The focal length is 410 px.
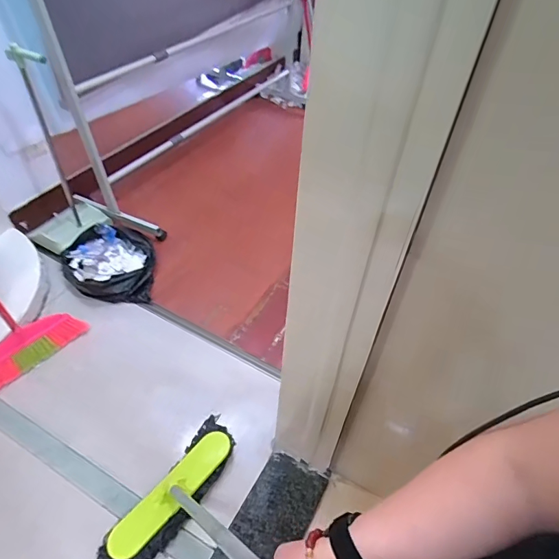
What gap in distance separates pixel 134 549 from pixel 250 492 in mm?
303

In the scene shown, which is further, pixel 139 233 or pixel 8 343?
pixel 139 233

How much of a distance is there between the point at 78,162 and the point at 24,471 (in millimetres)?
1055

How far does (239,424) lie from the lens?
1.263 m

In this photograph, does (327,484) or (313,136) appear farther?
(327,484)

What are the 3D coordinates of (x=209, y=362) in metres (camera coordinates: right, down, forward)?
(-0.237, 0.286, 1.441)

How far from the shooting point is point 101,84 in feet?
4.800

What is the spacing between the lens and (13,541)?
110.4cm

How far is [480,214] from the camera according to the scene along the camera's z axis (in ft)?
1.851

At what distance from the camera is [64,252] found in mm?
1585

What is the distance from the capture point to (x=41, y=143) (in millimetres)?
1573

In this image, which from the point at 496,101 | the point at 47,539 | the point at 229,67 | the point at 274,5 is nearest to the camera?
the point at 496,101

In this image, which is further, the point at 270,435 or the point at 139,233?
the point at 139,233

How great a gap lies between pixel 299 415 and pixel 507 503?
77.4cm

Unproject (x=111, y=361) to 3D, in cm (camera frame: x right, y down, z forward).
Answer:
(-55.9, 27.4, 142.4)

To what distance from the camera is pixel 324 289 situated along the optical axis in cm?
78.1

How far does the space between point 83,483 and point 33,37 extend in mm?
1329

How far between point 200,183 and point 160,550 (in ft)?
4.239

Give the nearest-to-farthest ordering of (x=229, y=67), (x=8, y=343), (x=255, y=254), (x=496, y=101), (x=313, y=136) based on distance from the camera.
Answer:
(x=496, y=101), (x=313, y=136), (x=8, y=343), (x=255, y=254), (x=229, y=67)

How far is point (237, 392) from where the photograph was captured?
1.396m

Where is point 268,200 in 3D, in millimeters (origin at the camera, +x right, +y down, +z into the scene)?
(-42, -336, 1747)

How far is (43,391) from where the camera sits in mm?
1329

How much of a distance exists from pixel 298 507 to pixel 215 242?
1016 mm
